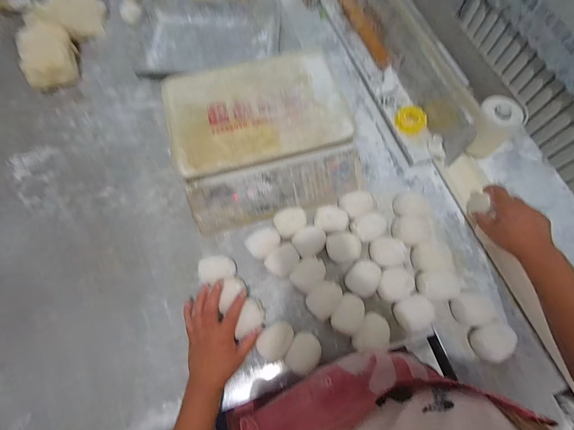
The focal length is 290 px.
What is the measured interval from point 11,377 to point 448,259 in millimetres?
790

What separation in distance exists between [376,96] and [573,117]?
91.7cm

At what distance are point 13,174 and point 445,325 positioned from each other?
3.010ft

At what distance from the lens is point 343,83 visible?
28.04 inches

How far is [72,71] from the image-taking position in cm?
68.8

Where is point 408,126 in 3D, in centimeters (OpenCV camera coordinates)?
(26.8, -19.4, 63.2)

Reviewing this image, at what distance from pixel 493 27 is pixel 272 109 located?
1322 mm

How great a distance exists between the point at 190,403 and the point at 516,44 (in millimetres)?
1627

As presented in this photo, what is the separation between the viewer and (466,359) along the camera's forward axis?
1.539 feet

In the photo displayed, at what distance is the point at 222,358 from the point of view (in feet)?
1.432

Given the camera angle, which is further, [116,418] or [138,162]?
[138,162]

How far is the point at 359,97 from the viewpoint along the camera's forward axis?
27.29 inches

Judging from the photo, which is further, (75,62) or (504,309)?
(75,62)

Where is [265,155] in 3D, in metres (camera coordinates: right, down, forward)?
(-0.038, -0.105, 0.513)

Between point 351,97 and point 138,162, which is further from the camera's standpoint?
point 351,97

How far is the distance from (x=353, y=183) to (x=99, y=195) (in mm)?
522

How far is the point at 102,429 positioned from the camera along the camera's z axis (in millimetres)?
464

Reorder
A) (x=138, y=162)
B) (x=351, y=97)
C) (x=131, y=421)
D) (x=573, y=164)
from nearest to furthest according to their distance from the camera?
(x=131, y=421)
(x=138, y=162)
(x=351, y=97)
(x=573, y=164)

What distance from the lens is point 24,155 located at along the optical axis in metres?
0.638

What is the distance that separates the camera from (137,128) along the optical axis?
2.203 ft

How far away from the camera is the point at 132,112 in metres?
0.683

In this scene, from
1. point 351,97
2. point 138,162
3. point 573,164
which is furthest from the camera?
point 573,164

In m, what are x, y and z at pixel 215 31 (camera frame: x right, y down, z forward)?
(-0.189, -0.485, 0.769)
